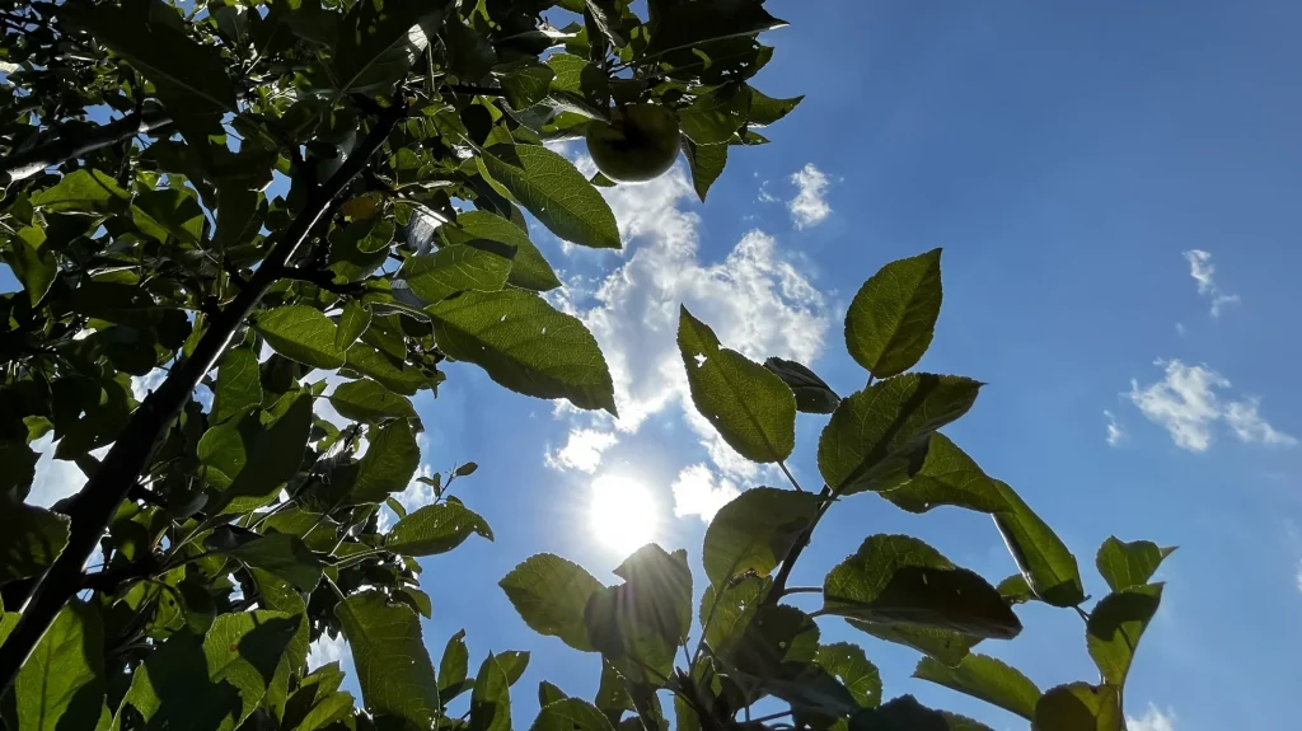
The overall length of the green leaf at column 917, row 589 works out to 3 inches.
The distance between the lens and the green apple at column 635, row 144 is 25 inches.
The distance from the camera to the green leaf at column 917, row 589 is 14 inches.
